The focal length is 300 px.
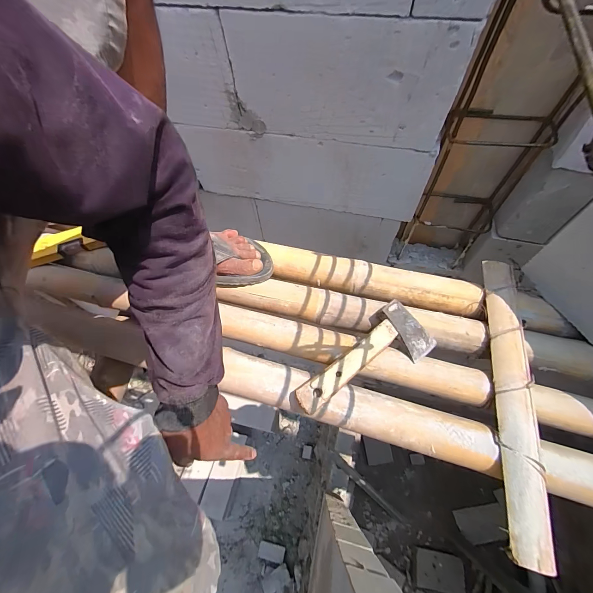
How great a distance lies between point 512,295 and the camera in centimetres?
50.6

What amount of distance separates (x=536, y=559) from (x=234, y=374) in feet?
1.425

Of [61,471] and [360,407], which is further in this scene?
[360,407]

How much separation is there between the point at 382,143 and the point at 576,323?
1.545ft

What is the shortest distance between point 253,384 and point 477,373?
0.347 meters

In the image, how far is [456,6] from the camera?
404mm

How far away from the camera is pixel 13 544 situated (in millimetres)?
182

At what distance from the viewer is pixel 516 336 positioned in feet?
1.531

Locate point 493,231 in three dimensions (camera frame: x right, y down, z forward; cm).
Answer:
(49.8, -16.6, 75.0)

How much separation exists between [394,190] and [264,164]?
1.030 ft

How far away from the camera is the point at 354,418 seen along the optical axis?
429 mm

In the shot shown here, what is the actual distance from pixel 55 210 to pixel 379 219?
0.722 m

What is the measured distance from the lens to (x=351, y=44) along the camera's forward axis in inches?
18.42

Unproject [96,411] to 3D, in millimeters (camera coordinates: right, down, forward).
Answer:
(-173, 100, 257)

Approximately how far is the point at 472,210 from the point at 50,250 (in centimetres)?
98.9

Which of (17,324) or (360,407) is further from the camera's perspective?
(360,407)

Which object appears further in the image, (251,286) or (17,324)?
(251,286)

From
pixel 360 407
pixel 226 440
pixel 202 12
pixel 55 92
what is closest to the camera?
pixel 55 92

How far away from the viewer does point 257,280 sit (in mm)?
540

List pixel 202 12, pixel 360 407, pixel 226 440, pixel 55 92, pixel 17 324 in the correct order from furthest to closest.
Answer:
1. pixel 202 12
2. pixel 360 407
3. pixel 226 440
4. pixel 17 324
5. pixel 55 92

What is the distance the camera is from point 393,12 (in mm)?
425

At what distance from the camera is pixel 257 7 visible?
0.454 metres

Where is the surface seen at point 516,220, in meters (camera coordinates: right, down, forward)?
(0.508, -0.177, 0.684)
